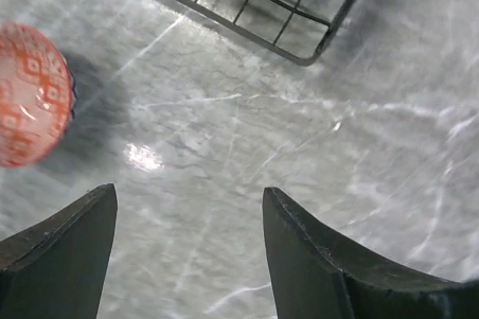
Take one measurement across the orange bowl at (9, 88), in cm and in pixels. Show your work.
Actual span: about 11.8 cm
Edges: (8, 22), (8, 166)
Span in the image = 166 - 22 = 144 px
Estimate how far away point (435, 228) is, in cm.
33.0
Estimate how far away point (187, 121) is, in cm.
36.5
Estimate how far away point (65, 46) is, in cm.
38.4
